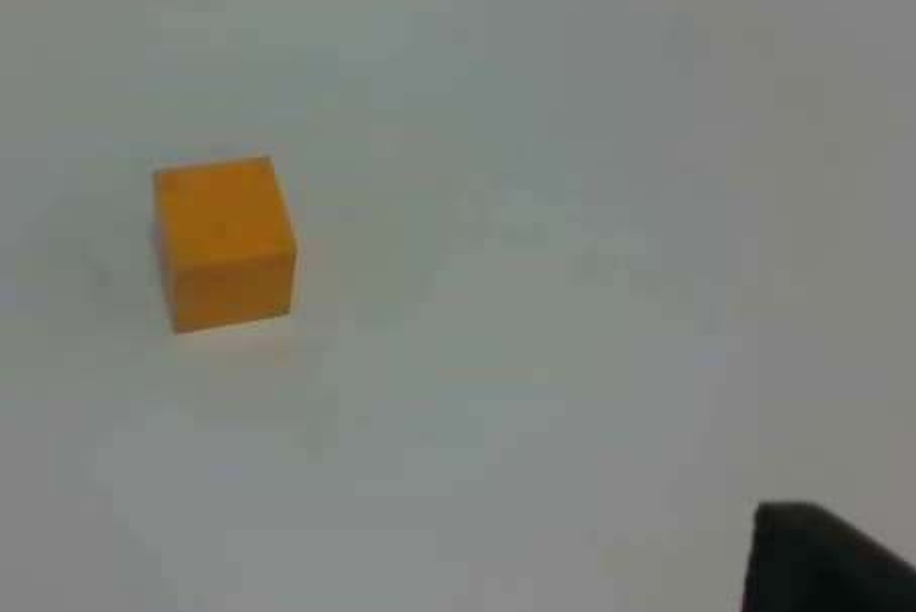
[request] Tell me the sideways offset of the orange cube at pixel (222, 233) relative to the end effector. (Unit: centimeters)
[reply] left 3.2
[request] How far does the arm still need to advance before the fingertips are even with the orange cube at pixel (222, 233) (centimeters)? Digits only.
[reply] 25.2
